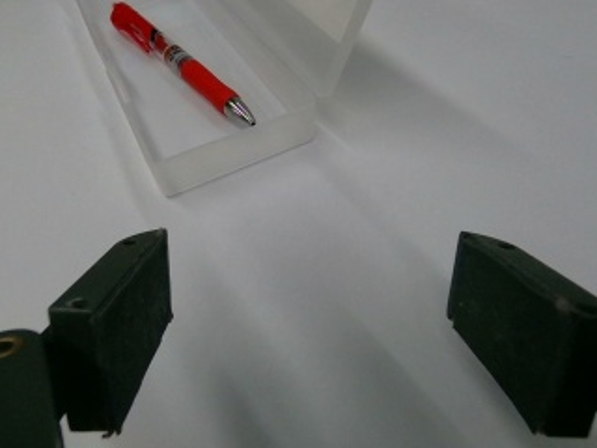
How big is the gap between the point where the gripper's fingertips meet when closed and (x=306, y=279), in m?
0.026

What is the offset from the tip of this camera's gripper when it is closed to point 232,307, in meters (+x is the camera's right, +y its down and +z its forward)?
(-0.022, 0.020, 0.017)

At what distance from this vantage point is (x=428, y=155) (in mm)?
168

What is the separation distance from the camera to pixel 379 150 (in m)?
0.170

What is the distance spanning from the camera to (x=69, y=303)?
6.1 cm

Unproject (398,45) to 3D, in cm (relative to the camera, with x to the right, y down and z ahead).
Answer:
(5.2, -9.3, 21.6)

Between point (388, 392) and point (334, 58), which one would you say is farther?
point (334, 58)

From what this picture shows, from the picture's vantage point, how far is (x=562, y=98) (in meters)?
0.188

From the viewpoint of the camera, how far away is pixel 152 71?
8.22 inches

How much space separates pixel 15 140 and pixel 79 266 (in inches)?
3.40

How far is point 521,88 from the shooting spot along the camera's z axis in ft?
0.631

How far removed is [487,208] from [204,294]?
0.106 meters

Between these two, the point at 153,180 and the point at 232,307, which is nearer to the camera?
the point at 232,307

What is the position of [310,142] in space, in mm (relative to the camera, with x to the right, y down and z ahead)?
(5, -35, 174)

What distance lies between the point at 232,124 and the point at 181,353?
104 mm

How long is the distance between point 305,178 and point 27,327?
11.1 cm

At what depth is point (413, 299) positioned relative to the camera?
131mm

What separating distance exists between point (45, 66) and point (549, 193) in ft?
0.832

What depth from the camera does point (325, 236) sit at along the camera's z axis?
146mm

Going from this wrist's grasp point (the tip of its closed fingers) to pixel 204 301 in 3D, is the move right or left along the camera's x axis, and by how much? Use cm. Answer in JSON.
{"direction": "left", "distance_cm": 3.2}

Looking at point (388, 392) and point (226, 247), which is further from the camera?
point (226, 247)

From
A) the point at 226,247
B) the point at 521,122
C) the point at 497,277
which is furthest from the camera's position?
the point at 521,122

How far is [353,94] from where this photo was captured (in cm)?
19.3

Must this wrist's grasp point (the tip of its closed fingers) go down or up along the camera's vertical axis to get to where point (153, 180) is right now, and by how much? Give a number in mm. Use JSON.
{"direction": "up", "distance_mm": 25}

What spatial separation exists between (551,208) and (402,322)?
2.89 inches

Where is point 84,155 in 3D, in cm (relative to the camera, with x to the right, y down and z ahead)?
(-9.5, -3.0, 17.3)

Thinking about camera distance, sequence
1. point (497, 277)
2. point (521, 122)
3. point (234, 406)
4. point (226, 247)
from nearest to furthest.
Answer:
point (497, 277), point (234, 406), point (226, 247), point (521, 122)
